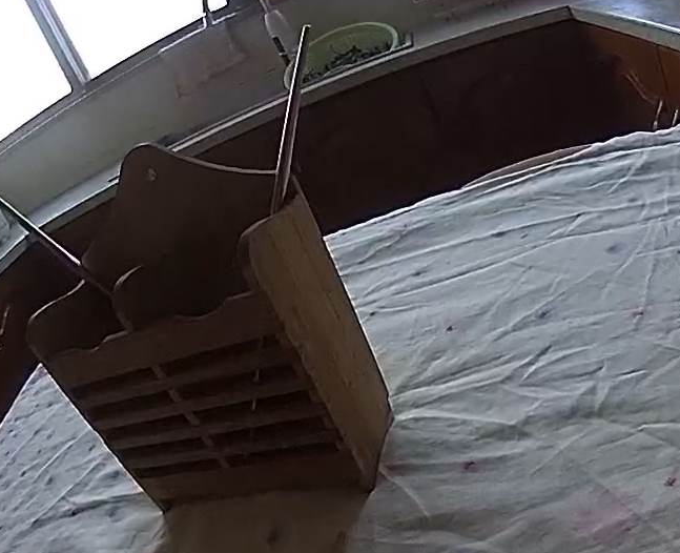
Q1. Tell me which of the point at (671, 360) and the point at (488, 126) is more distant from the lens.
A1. The point at (488, 126).

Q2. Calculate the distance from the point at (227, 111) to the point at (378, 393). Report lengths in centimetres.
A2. 175 centimetres.

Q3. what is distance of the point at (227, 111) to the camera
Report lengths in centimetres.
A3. 195 centimetres.

